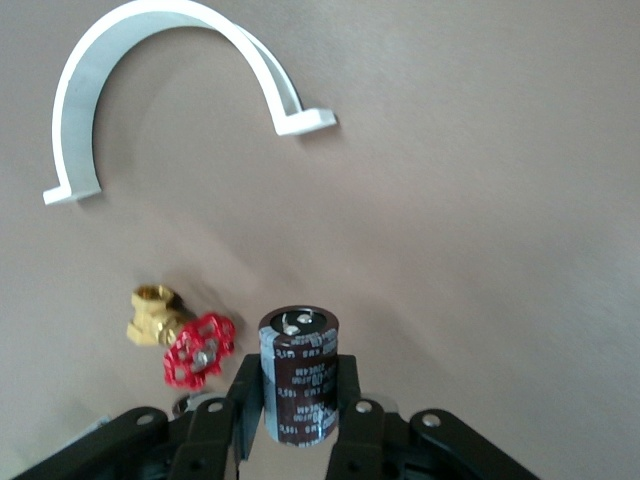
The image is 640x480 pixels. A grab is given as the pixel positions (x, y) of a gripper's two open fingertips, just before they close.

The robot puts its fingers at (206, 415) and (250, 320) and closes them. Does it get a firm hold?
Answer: No

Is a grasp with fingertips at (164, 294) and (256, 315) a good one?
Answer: No

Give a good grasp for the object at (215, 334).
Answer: [[204, 389], [209, 293]]

